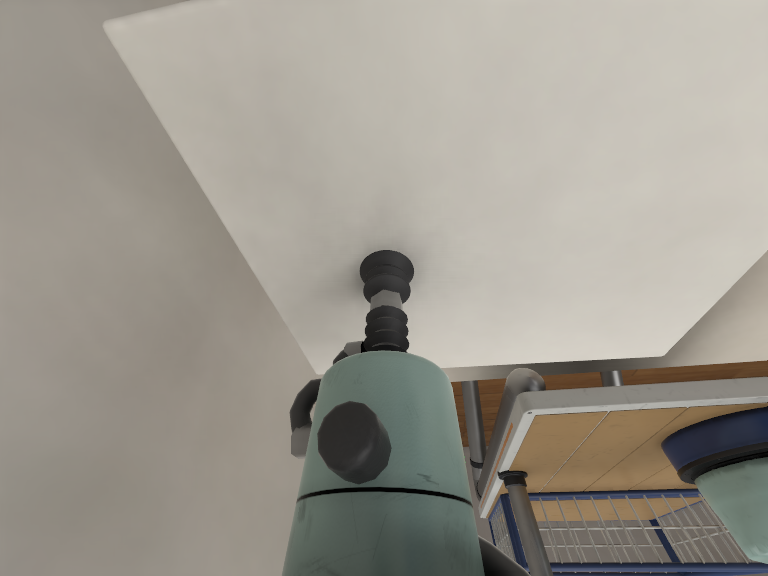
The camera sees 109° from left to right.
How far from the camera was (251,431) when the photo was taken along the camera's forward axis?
255mm

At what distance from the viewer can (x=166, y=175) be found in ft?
0.63

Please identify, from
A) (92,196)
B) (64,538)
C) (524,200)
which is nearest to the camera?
(524,200)

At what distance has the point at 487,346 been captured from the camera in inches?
6.40

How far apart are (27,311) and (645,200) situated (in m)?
0.25

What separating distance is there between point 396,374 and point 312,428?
0.03 metres

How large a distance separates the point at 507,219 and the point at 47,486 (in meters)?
0.22

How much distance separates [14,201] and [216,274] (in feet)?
0.39

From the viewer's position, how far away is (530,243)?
0.369 ft

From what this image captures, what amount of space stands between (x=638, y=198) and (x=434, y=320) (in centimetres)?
9.5

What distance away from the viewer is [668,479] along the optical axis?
520mm

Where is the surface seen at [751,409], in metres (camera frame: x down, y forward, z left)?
(0.146, 0.328, -0.441)

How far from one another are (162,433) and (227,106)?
7.55 inches

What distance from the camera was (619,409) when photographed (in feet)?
1.10

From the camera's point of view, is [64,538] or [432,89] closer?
[432,89]

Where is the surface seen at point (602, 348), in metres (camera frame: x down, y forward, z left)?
(0.036, 0.161, -0.128)

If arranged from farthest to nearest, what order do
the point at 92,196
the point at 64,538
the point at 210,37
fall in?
1. the point at 92,196
2. the point at 64,538
3. the point at 210,37

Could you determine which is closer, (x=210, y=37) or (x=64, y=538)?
(x=210, y=37)

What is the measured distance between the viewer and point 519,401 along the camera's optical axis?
0.36 m

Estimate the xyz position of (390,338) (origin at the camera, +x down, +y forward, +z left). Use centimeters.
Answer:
(1.7, 9.1, -0.2)

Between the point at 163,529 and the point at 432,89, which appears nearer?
the point at 432,89

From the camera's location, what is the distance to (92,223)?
0.472 ft

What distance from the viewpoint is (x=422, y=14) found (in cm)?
6.8
